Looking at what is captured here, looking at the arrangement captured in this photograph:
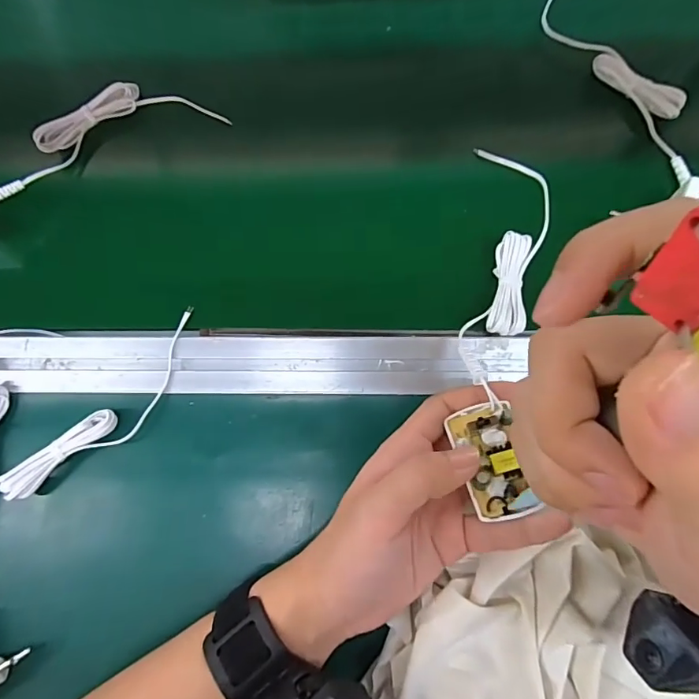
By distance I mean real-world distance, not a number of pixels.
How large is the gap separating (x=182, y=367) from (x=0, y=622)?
0.611 feet

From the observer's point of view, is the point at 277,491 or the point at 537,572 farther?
the point at 277,491

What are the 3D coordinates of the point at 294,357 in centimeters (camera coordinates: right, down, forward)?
(-4.0, 0.5, 33.2)

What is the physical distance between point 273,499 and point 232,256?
0.245 metres

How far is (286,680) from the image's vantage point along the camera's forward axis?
9.48 inches

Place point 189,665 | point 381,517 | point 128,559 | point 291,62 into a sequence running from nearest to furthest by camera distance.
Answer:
1. point 381,517
2. point 189,665
3. point 128,559
4. point 291,62

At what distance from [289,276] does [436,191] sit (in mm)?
190

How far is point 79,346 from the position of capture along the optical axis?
0.336 meters

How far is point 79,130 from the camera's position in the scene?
14.44 inches

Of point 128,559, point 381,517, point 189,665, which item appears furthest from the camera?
point 128,559

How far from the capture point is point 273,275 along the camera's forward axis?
49.0 cm

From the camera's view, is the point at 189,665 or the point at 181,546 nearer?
the point at 189,665

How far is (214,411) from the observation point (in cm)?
32.4

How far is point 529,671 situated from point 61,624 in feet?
0.899

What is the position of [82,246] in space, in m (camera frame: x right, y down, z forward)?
(-0.227, -0.088, 0.388)

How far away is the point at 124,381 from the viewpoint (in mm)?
326

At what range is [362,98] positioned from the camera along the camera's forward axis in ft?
1.642

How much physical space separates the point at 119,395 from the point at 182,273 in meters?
0.156

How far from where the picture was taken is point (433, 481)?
0.733 ft

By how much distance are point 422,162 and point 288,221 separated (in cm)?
16.3

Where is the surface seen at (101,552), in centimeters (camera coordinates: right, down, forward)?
(-16.2, 13.1, 31.1)

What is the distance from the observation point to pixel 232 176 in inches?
18.13

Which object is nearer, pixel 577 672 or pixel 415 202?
pixel 577 672
